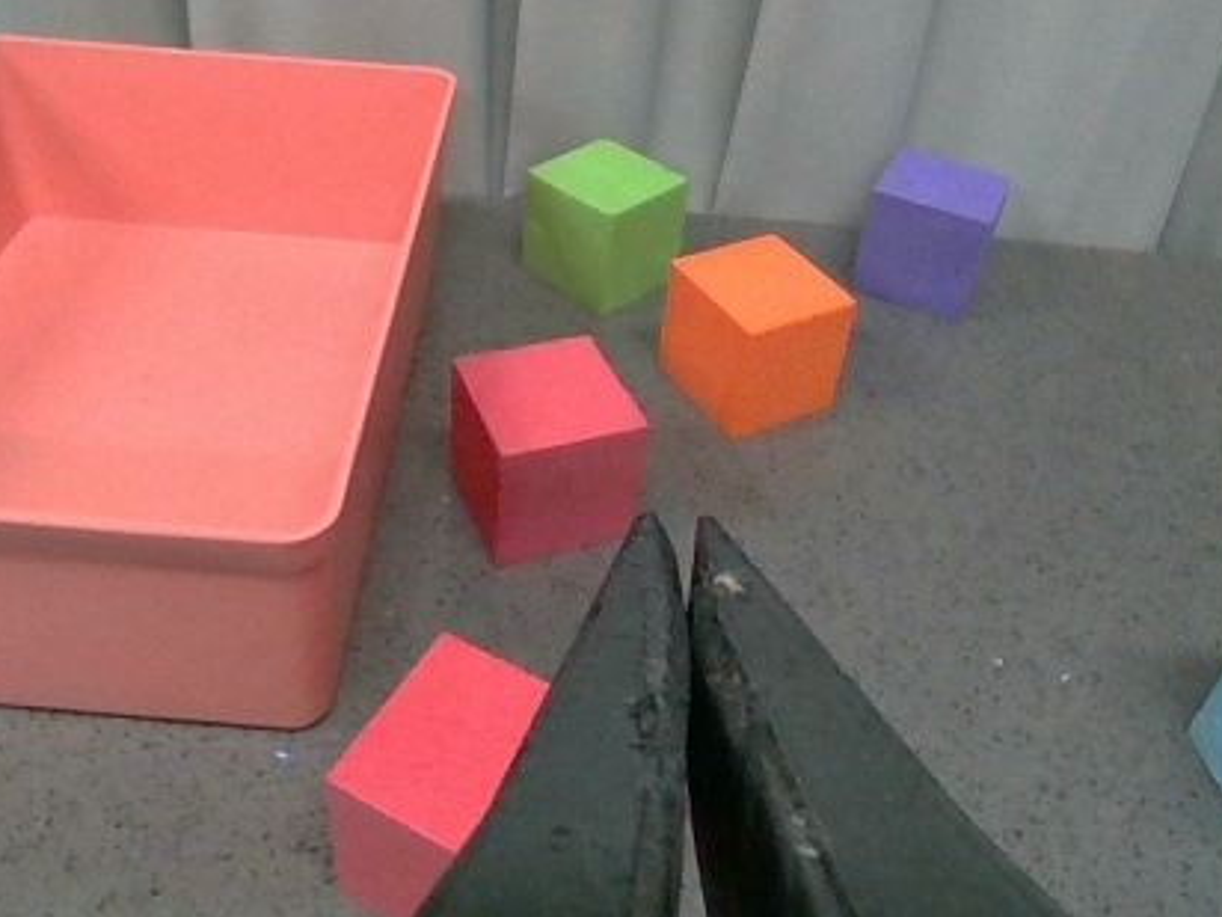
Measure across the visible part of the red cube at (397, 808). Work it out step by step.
Physical span: about 8.0 cm
Endpoints: (342, 891), (497, 659)
Apparent span = sqrt((497 - 342)^2 + (891 - 659)^2) = 279 px
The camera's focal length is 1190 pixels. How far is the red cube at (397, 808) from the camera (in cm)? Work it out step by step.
Depth = focal length * physical span / apparent span = 1190 * 8.0 / 279 = 34.1 cm
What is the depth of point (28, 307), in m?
0.586
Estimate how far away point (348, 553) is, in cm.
39.2
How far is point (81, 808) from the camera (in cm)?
37.0
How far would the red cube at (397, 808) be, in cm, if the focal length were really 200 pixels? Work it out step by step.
Depth = focal length * physical span / apparent span = 200 * 8.0 / 279 = 5.7 cm
